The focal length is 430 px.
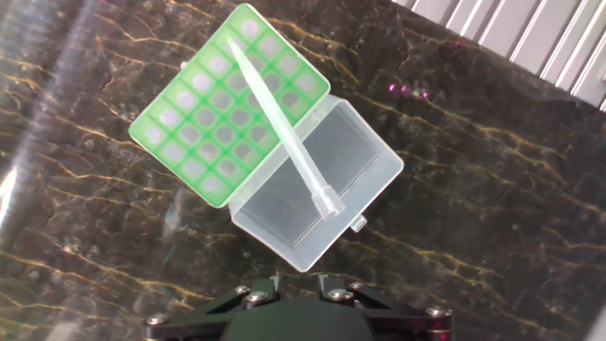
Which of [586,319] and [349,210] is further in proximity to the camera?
[586,319]

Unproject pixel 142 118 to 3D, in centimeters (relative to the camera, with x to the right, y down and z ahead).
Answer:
(-11.5, -3.4, 30.2)

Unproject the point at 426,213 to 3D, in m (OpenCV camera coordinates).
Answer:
(0.131, 0.051, 0.463)

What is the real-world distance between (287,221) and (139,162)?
0.161 meters

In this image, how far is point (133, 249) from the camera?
441mm

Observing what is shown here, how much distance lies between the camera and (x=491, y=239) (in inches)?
18.63

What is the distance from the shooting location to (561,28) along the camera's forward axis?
453 mm

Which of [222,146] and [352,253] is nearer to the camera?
[222,146]

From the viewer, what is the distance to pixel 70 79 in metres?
0.417

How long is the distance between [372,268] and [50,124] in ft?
1.176

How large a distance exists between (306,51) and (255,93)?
0.543ft

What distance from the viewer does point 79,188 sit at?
42.9 centimetres

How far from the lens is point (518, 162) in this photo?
465 mm

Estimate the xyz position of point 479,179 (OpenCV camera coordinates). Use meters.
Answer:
(0.188, 0.014, 0.464)

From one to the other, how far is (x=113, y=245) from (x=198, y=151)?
0.199 meters

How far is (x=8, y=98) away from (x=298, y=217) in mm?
306

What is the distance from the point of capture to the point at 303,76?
0.305 m

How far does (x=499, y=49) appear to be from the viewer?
1.475 feet

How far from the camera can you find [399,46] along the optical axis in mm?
439

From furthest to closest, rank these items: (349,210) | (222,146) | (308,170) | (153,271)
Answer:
(153,271) > (349,210) > (222,146) > (308,170)

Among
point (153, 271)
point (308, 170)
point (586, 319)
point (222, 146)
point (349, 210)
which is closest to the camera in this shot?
point (308, 170)

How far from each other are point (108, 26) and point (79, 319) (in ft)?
0.976

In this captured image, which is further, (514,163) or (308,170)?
(514,163)
